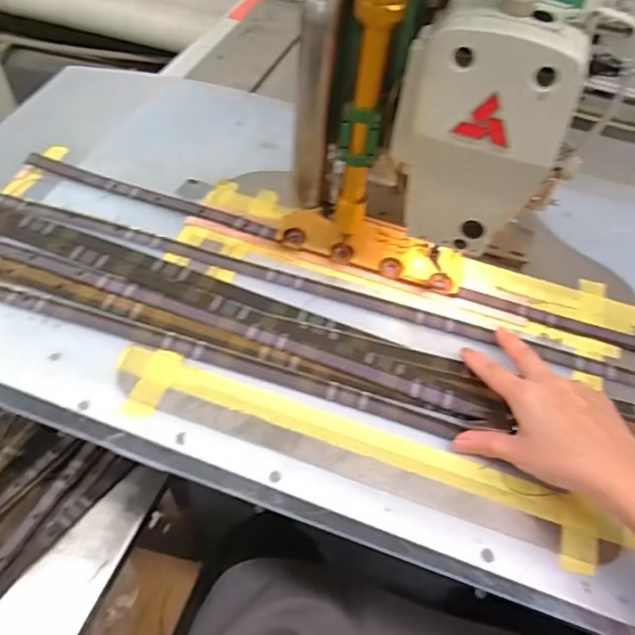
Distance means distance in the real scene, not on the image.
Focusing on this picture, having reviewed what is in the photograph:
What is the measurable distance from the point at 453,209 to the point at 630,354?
0.227 metres

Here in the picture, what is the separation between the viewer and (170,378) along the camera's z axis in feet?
1.488

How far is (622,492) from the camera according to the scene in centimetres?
34.2

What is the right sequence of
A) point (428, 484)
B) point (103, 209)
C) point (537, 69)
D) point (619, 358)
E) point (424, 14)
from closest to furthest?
point (537, 69) → point (424, 14) → point (428, 484) → point (619, 358) → point (103, 209)

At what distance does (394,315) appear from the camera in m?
0.506

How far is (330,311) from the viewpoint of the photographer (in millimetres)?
502

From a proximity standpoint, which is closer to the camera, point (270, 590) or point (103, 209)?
point (103, 209)

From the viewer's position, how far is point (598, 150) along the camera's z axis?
678mm

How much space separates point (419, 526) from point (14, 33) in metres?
2.416

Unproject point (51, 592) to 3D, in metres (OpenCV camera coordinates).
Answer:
(-0.275, 0.283, 0.595)

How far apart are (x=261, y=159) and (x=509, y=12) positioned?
0.352 meters

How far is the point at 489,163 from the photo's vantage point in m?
0.369

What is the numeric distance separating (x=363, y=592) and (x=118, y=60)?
2.207 meters

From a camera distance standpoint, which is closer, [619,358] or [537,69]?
[537,69]

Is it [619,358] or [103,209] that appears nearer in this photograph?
[619,358]

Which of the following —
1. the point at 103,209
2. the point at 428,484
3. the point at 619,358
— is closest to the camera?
the point at 428,484

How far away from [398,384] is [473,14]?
0.275 meters

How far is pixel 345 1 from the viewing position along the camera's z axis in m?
0.357

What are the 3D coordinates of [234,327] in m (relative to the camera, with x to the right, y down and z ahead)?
(-0.071, 0.008, 0.480)

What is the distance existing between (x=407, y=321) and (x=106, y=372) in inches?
10.27

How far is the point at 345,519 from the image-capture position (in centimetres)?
40.2

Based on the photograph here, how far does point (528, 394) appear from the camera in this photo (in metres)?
0.392

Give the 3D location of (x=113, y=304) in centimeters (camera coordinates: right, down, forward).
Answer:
(-17.7, -1.2, 48.6)
